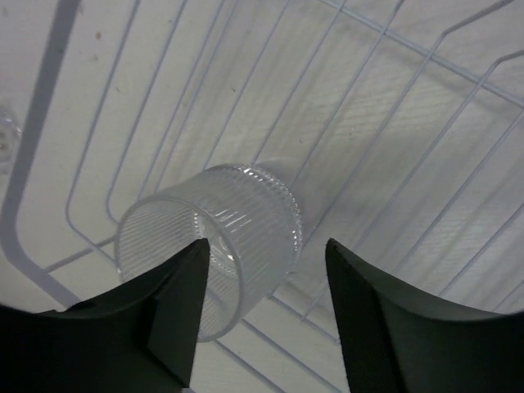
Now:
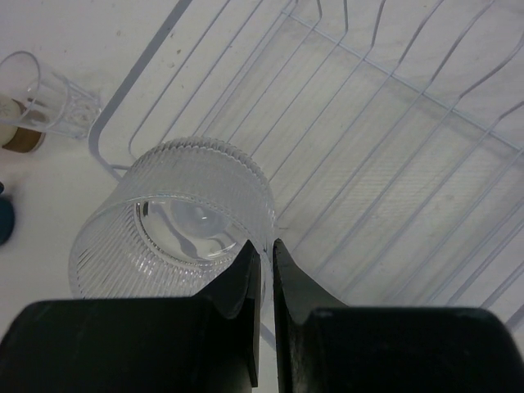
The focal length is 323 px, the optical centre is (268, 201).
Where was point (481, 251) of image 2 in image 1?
out of view
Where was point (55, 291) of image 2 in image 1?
hidden
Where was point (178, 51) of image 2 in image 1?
[98, 35]
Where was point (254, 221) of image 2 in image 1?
moved
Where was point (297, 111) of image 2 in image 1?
[287, 116]
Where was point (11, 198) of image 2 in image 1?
out of view
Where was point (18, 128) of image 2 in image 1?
out of view
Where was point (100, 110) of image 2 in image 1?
[21, 130]
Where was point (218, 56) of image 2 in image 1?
[157, 37]
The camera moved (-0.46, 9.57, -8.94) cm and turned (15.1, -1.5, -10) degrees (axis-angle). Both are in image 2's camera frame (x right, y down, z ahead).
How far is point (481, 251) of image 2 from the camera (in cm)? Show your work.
In image 1: out of view, so can't triangulate
Depth by eye ~ 25.9 cm
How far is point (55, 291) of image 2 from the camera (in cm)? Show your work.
In image 1: hidden, so can't triangulate
Depth by eye ~ 41.3 cm
